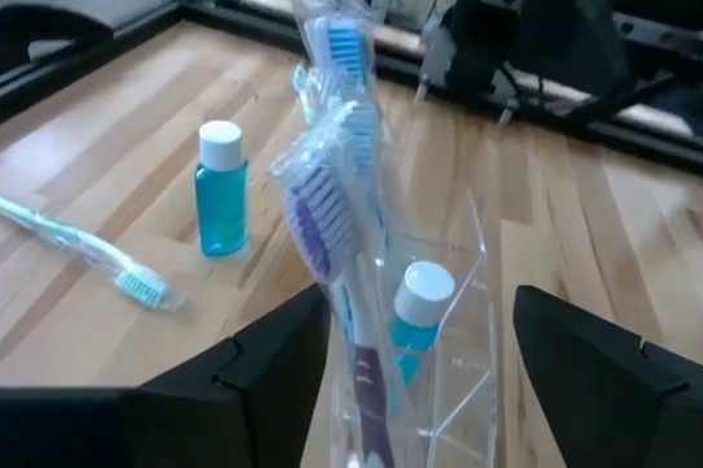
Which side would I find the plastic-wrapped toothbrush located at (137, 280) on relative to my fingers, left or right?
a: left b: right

a

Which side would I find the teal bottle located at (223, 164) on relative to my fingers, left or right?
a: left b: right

a

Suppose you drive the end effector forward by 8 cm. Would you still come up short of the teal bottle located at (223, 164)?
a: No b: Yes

b

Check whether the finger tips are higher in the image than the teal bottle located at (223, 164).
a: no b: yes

a

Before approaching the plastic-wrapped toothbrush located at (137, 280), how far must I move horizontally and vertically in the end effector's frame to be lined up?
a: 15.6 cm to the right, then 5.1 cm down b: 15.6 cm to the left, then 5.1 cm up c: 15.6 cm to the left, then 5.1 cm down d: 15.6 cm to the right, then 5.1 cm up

c

